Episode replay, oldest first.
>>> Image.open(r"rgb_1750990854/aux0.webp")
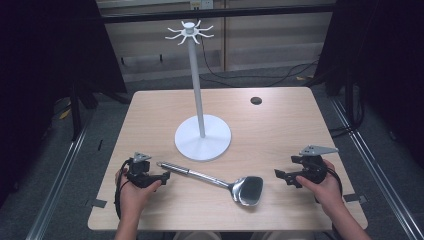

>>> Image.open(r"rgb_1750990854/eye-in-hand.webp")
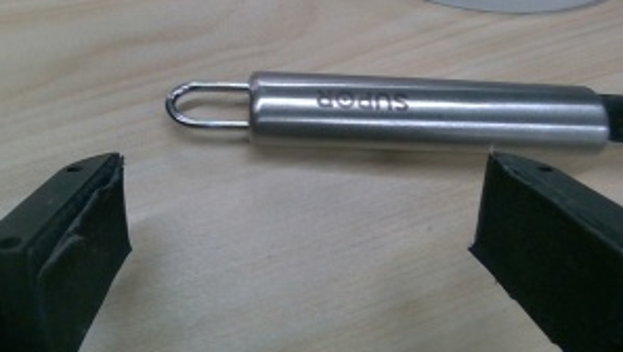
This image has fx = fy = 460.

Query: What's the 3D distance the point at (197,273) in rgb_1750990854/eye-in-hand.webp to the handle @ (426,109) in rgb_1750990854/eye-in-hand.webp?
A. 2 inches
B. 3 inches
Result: B.
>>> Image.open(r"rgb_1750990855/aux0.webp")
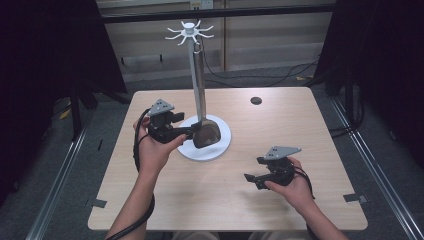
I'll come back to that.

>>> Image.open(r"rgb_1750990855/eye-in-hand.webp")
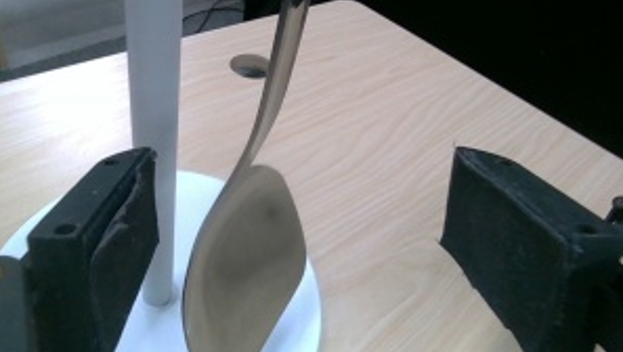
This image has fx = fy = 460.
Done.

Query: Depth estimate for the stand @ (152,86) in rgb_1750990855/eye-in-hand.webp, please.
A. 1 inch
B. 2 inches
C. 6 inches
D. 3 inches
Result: C.
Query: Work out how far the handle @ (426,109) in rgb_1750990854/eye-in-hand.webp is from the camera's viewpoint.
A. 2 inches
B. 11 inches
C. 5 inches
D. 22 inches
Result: C.
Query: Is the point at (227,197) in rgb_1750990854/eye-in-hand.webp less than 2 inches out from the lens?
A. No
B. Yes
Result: A.
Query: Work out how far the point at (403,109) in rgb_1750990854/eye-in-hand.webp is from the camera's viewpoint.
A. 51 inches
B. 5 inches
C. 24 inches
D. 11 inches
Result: B.
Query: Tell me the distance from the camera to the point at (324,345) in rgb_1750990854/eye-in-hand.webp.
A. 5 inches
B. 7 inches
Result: A.
